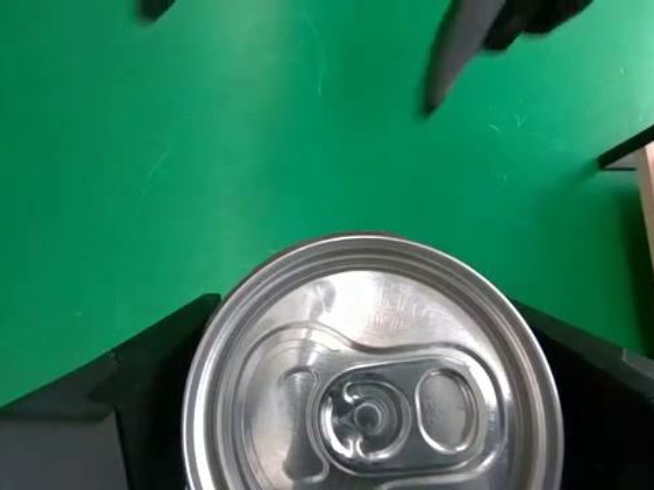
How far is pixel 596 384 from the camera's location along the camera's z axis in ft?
0.226

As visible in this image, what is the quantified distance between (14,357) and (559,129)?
436 millimetres

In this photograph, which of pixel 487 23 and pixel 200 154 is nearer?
pixel 487 23

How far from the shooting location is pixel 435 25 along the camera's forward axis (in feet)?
1.190

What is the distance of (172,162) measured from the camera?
326 millimetres

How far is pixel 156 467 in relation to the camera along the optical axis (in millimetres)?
71

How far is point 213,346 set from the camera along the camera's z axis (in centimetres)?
6.8

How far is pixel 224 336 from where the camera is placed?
2.70 inches

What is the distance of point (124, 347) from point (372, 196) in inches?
10.66

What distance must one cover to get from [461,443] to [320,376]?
23 mm

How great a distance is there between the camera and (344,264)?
0.075 m

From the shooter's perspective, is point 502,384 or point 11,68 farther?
point 11,68

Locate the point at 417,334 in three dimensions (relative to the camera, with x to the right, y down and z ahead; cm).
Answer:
(1.4, 1.4, 7.0)

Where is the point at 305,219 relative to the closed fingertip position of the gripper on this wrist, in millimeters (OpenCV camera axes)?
(-24, -37, 215)

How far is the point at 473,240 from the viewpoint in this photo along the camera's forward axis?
0.330 m

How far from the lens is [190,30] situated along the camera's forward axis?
347 millimetres

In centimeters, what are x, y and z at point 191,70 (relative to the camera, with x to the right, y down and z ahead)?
(-10.6, -13.7, 34.1)

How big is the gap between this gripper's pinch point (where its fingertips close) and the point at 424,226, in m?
0.231

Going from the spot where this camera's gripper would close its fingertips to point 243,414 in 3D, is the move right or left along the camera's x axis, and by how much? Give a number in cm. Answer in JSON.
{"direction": "left", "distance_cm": 2.1}

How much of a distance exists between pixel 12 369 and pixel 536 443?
33.7 centimetres

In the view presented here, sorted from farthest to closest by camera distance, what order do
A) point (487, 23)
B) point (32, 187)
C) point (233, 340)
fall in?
point (32, 187)
point (487, 23)
point (233, 340)

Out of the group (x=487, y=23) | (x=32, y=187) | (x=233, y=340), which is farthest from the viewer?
(x=32, y=187)

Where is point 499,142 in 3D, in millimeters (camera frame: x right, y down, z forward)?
(135, -81, 347)

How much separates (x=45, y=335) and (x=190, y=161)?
0.517ft

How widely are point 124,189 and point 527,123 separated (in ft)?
1.032

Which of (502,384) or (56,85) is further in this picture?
(56,85)

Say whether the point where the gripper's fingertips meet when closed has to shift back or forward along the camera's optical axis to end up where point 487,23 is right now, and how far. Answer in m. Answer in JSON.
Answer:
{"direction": "forward", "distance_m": 0.027}
